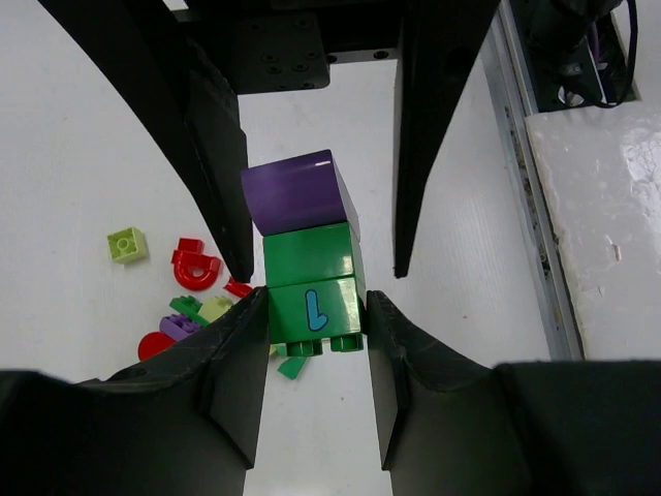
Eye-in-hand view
(1) Camera distance of the spot at (258, 27)? Tell me briefly.
Solution: Somewhere near 4.9 inches.
(2) Which is closest to the camera between the spot at (454, 87) and the spot at (603, 167)? Tell me briefly.
Solution: Going with the spot at (454, 87).
(3) I'm trying to tell which is farther from the camera, the spot at (227, 65) or the spot at (10, 198). Tell me briefly.
Solution: The spot at (10, 198) lies farther out.
(4) The spot at (383, 113) and the spot at (258, 27): distance? Tell me briefly.
Solution: About 14.9 inches apart.
(5) The spot at (459, 348) or the spot at (383, 113), farther from camera? Tell me briefly.
Solution: That would be the spot at (383, 113).
(6) Please determine how far apart the spot at (454, 87) and the spot at (10, 198) are. Tell me briefly.
Solution: 22.4 inches
